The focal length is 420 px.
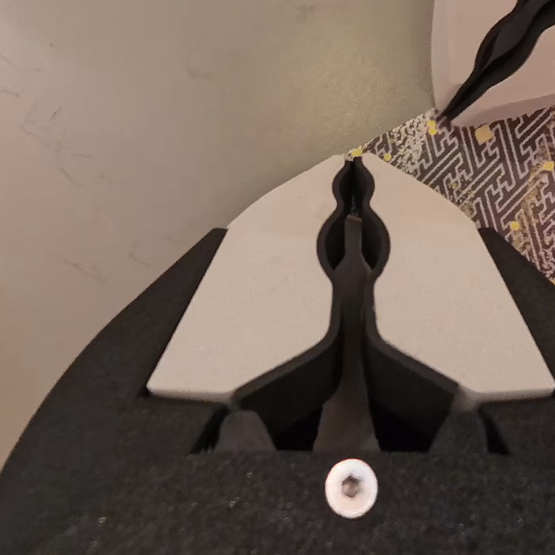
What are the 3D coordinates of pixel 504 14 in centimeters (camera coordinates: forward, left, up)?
(8.8, -5.7, 6.6)

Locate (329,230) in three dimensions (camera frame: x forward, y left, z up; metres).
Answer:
(0.095, -0.012, 0.011)

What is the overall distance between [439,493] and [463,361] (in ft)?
0.07

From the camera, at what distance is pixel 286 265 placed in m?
0.09

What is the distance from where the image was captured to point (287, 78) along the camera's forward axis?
0.14 meters

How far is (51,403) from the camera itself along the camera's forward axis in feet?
0.24

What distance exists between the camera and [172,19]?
154 mm

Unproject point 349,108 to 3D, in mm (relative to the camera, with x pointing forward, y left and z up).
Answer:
(138, -26, 60)

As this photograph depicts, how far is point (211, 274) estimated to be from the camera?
0.09 meters

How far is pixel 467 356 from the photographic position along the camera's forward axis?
6.7 centimetres

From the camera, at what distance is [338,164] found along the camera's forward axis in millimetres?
114

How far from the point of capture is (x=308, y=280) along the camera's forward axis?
0.08 meters

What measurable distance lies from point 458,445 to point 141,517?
0.04m

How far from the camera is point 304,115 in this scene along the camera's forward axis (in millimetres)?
143
